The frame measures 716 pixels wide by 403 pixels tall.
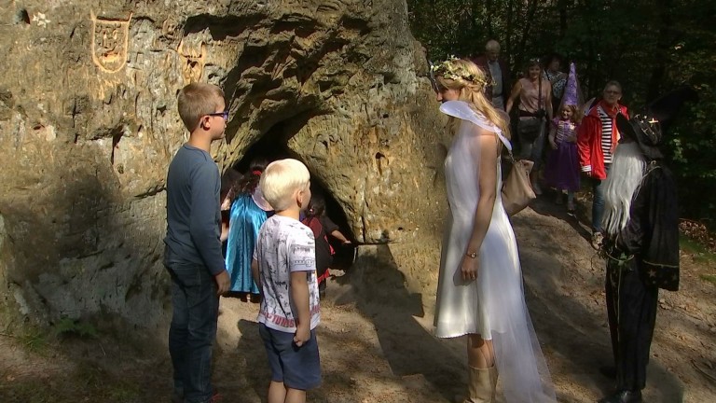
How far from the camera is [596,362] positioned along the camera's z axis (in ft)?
16.8

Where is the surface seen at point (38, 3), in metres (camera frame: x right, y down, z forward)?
(-1.86, -1.15, 3.83)

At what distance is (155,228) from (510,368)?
8.03 feet

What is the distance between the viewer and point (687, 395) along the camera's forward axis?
4.93 meters

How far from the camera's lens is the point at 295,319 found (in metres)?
3.13

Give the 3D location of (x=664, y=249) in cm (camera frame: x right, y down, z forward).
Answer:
(191, 30, 410)

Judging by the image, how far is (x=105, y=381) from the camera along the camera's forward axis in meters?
3.82

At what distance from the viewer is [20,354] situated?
380 cm

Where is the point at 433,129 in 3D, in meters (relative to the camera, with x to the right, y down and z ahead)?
(0.73, -0.69, 6.29)

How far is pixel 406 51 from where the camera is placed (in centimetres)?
621

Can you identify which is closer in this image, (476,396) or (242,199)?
(476,396)

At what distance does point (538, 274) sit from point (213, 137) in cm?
438

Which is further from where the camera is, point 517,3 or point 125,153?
point 517,3

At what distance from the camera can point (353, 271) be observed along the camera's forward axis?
6070mm

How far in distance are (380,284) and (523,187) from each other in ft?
7.73

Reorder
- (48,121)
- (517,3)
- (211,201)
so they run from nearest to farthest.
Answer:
(211,201) < (48,121) < (517,3)

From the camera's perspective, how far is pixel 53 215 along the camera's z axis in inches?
154

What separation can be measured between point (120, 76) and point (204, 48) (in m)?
0.70

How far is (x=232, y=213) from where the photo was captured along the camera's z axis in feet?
19.0

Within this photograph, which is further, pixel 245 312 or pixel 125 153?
pixel 245 312

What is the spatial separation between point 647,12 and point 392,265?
22.0 feet

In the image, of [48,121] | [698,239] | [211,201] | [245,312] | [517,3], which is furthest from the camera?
[517,3]

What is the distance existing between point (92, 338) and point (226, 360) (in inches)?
35.8
